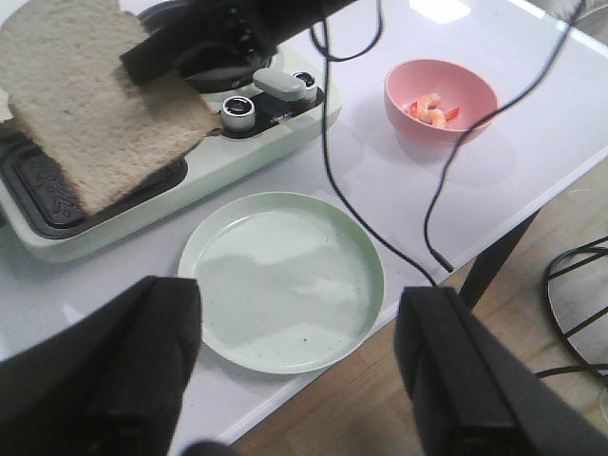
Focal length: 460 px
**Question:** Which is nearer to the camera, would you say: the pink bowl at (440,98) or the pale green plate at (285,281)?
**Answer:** pale green plate

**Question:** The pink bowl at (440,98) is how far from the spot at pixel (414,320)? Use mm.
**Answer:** 552

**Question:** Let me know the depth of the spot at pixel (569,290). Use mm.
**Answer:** 1410

